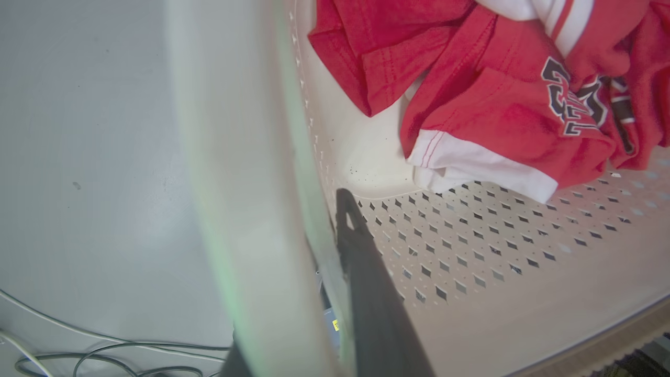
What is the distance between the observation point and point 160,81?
357 mm

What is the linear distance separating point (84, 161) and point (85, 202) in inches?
2.70

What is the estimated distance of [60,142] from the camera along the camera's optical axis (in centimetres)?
35.8

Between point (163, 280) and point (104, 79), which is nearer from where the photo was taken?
point (104, 79)

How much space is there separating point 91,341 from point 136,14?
59.6cm

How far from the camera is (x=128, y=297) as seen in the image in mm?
461

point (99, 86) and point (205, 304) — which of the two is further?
point (205, 304)

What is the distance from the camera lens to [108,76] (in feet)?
1.13

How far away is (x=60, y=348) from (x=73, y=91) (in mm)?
506

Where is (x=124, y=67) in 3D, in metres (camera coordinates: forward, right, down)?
(0.344, -0.290, -0.157)

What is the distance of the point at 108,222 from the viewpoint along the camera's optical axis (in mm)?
407

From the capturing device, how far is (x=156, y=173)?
39.6 centimetres

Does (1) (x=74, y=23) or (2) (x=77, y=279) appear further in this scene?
(2) (x=77, y=279)

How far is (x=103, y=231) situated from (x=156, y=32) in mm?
326

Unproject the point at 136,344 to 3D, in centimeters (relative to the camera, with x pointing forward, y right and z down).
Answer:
(49.9, -40.0, 33.2)

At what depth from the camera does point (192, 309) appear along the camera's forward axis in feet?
1.63

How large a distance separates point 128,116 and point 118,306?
36.0 centimetres

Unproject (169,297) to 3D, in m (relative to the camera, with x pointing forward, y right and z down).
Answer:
(0.478, -0.313, 0.222)

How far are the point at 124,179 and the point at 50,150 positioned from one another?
0.11 meters

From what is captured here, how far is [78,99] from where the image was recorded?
34.6 centimetres

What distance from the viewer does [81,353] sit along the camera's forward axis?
1.572 ft
